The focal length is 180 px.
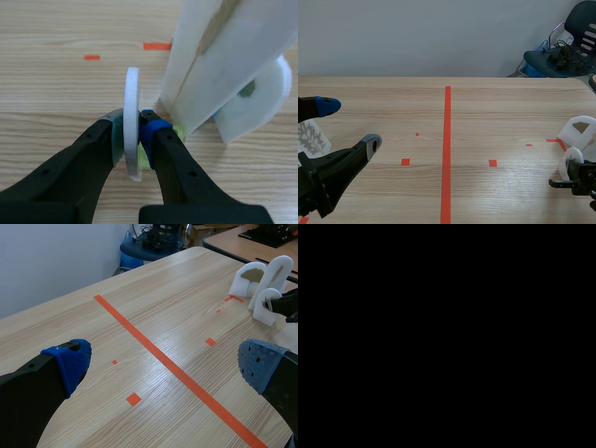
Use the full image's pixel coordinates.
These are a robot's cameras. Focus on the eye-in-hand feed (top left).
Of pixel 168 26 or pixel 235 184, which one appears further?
pixel 168 26

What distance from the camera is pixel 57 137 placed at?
0.169 m

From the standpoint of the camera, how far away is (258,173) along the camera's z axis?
170 millimetres

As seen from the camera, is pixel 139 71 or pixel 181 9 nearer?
pixel 139 71

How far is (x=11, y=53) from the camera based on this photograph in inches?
7.84

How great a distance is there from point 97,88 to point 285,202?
20.9 centimetres

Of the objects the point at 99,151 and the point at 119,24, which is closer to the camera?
the point at 99,151

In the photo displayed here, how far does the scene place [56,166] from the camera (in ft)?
0.206

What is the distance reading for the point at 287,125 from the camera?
19.0 centimetres

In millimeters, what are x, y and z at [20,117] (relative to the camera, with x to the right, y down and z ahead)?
(-127, 6, 174)

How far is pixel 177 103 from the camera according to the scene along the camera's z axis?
156mm

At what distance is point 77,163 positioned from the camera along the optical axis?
7.0 cm

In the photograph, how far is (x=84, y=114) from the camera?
7.05 inches

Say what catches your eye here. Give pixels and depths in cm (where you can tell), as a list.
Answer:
- tall white foam stand [219, 70]
- thin white disc [133, 140]: 9.0 cm

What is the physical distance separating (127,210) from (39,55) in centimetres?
18.5

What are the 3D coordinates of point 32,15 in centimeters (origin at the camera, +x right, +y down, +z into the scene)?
(-14.6, -11.7, 22.0)

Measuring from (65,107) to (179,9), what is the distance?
0.619ft
